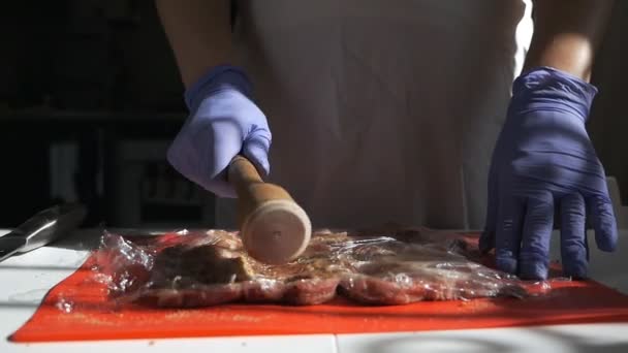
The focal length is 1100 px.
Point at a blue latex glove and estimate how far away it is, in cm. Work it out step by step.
Pixel: (547, 179)
Opposite edges: (543, 278), (552, 69)
Size in pixels = √((552 − 543)² + (278 − 69)²) = 209 px
Actual size ≈ 22.2 cm
Distance = focal length × actual size ÷ size in pixels = 1100 × 22.2 ÷ 209 = 116.8 cm
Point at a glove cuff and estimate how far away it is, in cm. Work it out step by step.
Pixel: (553, 92)
Opposite edges: (512, 87), (594, 97)
Size in pixels = √((594 − 512)² + (97 − 87)²) = 83 px
Actual size ≈ 9.3 cm
Distance = focal length × actual size ÷ size in pixels = 1100 × 9.3 ÷ 83 = 123.3 cm
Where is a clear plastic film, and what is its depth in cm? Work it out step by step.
Pixel: (301, 278)
Opposite edges: (93, 268), (545, 287)
Size in pixels = √((545 − 93)² + (287 − 268)²) = 452 px
Actual size ≈ 43.9 cm
Distance = focal length × actual size ÷ size in pixels = 1100 × 43.9 ÷ 452 = 106.8 cm
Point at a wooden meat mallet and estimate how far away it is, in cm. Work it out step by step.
Pixel: (268, 216)
Opposite edges: (233, 158), (292, 259)
Size in pixels = √((292 − 233)² + (259 − 158)²) = 117 px
Actual size ≈ 10.5 cm
Distance = focal length × actual size ÷ size in pixels = 1100 × 10.5 ÷ 117 = 98.7 cm
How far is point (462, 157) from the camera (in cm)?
145.3
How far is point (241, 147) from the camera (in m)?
1.175
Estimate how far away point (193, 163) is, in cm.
119.0
